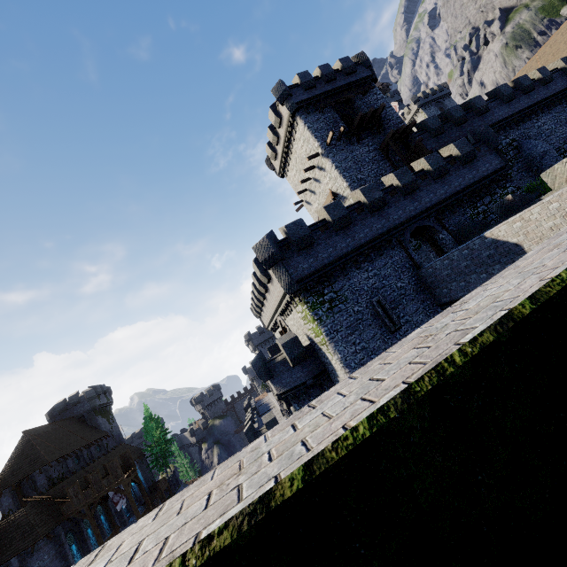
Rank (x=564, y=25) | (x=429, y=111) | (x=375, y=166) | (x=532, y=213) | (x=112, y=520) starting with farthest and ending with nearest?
1. (x=429, y=111)
2. (x=564, y=25)
3. (x=112, y=520)
4. (x=375, y=166)
5. (x=532, y=213)

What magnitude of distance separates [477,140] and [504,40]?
85.8 metres

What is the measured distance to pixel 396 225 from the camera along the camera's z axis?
19.4 meters

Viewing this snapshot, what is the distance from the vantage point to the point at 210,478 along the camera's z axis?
5.82ft

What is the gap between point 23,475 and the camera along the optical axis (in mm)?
33969

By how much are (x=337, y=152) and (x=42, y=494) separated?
47276 mm

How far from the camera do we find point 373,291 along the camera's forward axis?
60.4 feet

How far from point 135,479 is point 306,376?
86.2 ft

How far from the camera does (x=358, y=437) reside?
48.9 inches

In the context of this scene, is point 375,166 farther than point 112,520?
No

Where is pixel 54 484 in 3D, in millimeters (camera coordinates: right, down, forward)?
(-27769, 24331, 34375)

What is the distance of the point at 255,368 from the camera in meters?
21.6

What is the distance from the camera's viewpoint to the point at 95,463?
132 ft

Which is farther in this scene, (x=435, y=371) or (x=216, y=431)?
(x=216, y=431)

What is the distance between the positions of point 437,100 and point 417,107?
5.82 meters

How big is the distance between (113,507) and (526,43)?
418 feet

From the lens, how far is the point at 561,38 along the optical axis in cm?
4534

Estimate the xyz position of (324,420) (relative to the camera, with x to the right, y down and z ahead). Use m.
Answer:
(0.23, 0.76, 1.58)

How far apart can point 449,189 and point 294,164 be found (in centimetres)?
1766

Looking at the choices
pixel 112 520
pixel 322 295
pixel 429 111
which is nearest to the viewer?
pixel 322 295

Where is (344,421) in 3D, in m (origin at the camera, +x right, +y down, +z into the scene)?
(0.30, 0.68, 1.40)

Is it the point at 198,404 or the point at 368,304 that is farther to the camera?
the point at 198,404

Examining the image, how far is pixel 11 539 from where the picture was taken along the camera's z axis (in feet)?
85.0
